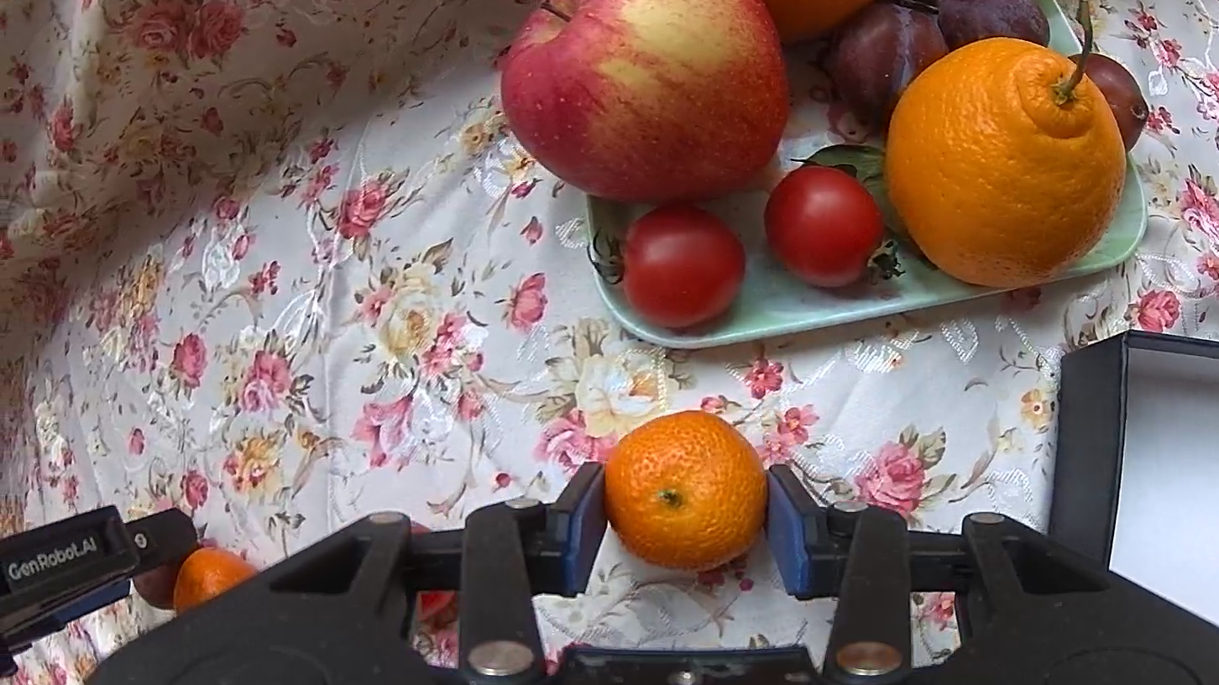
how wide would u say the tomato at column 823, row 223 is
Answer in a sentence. A gripper closing on the tomato at column 823, row 223 needs an opening of about 0.032 m.
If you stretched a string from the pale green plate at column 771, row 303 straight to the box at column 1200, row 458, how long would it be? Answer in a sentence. In the real scene, the pale green plate at column 771, row 303 and the box at column 1200, row 458 are separated by 0.159 m, point to point.
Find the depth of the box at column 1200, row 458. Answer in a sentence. In camera coordinates, the box at column 1200, row 458 has a depth of 0.155 m.
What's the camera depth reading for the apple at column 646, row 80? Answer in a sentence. The apple at column 646, row 80 lies at roughly 0.131 m from the camera.
